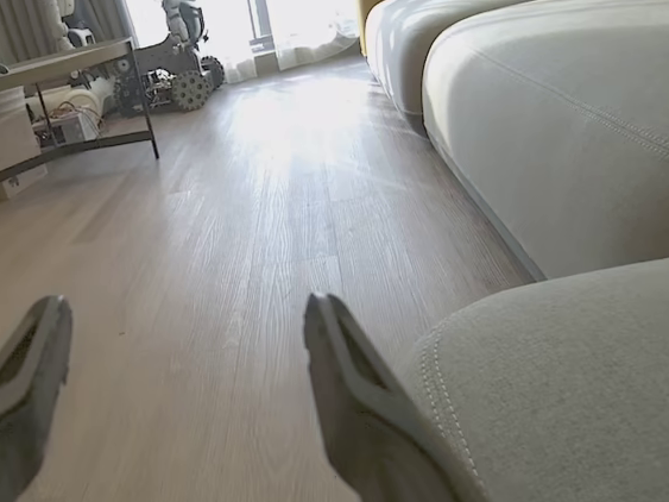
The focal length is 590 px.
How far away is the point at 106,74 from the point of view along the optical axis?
3.159 m

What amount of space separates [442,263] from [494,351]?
816mm

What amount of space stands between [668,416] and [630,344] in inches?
1.94

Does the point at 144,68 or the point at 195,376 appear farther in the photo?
the point at 144,68

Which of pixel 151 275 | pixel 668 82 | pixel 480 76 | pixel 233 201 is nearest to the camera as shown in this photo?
pixel 668 82

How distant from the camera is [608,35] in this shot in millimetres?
888

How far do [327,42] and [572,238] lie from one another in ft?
10.088

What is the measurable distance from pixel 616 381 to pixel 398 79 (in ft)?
5.001

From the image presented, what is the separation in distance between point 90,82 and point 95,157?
0.872 meters

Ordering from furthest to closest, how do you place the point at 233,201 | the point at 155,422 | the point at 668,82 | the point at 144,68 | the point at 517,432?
the point at 144,68 → the point at 233,201 → the point at 155,422 → the point at 668,82 → the point at 517,432

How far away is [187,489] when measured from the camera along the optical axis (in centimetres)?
72.3

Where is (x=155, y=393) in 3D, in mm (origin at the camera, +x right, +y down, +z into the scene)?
(-276, 224, 896)

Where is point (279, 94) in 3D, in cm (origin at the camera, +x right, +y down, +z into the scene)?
(-25.8, -75.0, 282.7)

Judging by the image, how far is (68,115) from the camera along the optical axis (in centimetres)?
250.9

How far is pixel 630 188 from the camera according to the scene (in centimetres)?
63.7

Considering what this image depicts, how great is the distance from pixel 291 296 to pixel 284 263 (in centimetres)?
13.9

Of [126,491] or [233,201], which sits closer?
[126,491]

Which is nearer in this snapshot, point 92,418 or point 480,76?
point 92,418

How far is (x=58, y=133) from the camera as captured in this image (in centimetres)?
250.5

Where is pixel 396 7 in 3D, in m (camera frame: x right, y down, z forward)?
(0.210, -0.850, 2.133)

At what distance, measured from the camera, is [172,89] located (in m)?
2.991

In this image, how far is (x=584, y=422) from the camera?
0.938 ft

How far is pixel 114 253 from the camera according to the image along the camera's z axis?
141.7cm
